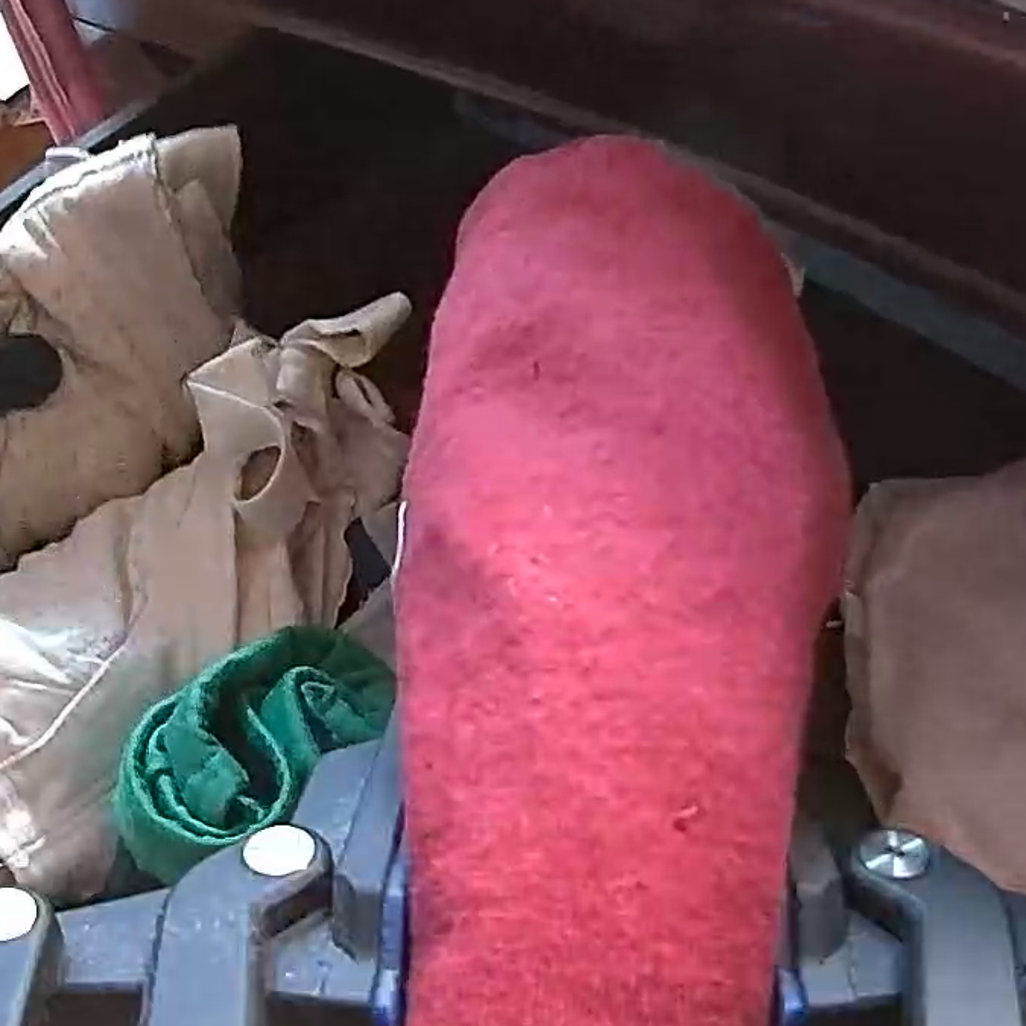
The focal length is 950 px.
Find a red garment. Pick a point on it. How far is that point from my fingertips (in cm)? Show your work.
Where the fingertips would meet: at (589, 696), depth ~ 12.9 cm
Red garment: at (628, 500), depth ~ 8.2 cm
Forward = object depth - fingertip depth = 8.2 - 12.9 = -4.7 cm
Right of the fingertips ~ 0.3 cm
Down from the fingertips ~ -3.1 cm
Straight-line distance = sqrt(forward**2 + right**2 + down**2) = sqrt((-4.7)**2 + 0.3**2 + (-3.1)**2) = 5.6 cm
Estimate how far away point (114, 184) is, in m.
0.210
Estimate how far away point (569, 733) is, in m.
0.070
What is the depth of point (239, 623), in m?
0.177
